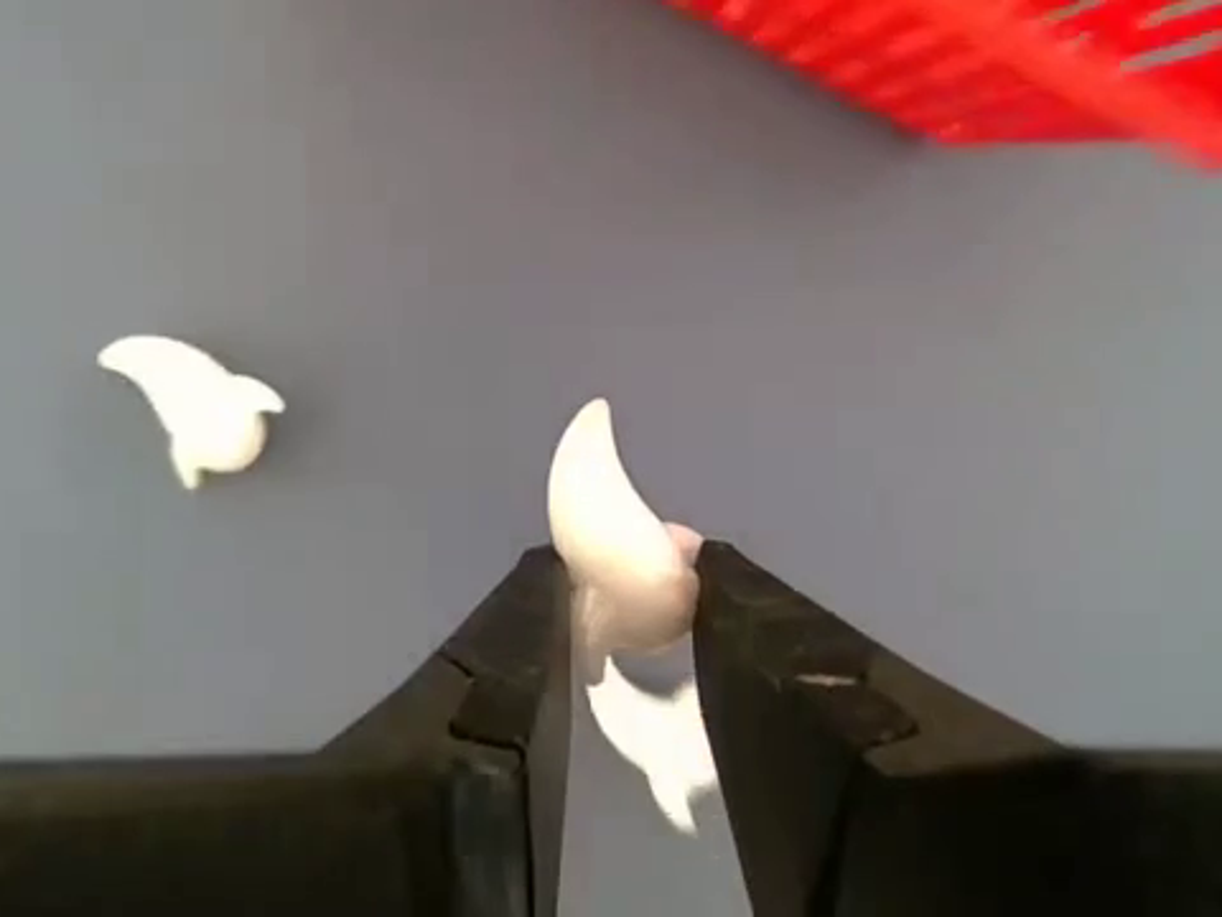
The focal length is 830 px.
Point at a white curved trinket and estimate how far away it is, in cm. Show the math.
Location: (212, 403)
Opposite edges: (160, 337), (248, 465)
Apparent size = sqrt((248 - 160)**2 + (465 - 337)**2) = 155 px
Physical size ~ 2.8 cm
Depth = focal length * physical size / apparent size = 830 * 2.8 / 155 = 15.0 cm
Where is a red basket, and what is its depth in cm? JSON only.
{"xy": [1113, 67], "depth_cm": 9.9}
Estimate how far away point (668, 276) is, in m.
0.155
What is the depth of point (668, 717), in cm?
16.3
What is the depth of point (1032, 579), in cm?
16.9
